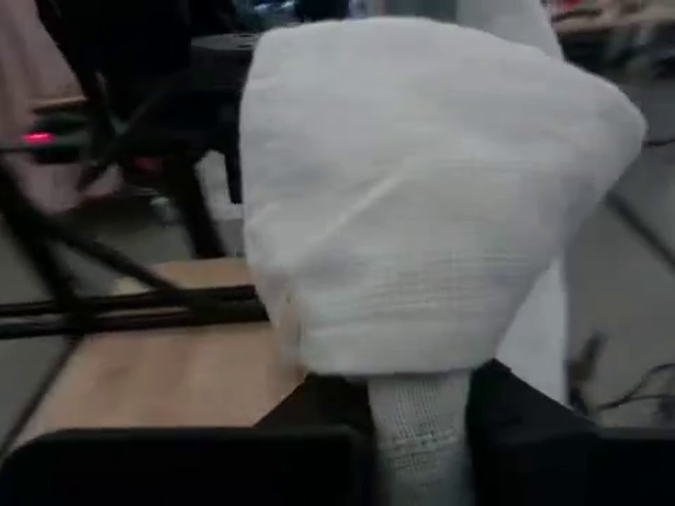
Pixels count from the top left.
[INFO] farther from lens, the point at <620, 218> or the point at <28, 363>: point at <620, 218>
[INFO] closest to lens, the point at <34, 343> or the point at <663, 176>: point at <34, 343>
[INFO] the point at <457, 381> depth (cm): 7
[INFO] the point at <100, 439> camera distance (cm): 3
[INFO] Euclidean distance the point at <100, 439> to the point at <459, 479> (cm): 5
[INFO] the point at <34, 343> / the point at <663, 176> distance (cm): 322
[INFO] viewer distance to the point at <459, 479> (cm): 6
